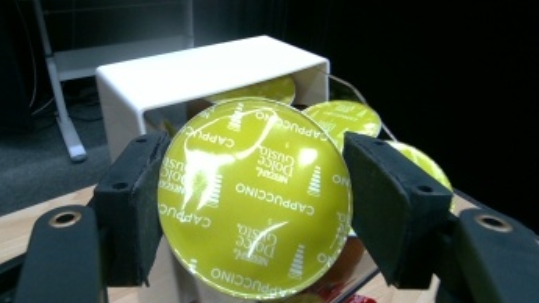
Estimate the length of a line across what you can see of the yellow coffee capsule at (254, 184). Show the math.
Physical size: about 5.2 cm
Edge pixels: (254, 97), (254, 299)
Apparent size = 299 - 97 = 202 px
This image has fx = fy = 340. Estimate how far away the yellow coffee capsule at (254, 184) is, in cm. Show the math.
Depth = focal length * physical size / apparent size = 340 * 5.2 / 202 = 8.8 cm
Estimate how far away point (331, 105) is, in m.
0.217
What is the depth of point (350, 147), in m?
0.093
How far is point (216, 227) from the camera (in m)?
0.085
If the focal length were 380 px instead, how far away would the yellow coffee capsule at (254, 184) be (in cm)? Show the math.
Depth = focal length * physical size / apparent size = 380 * 5.2 / 202 = 9.8 cm
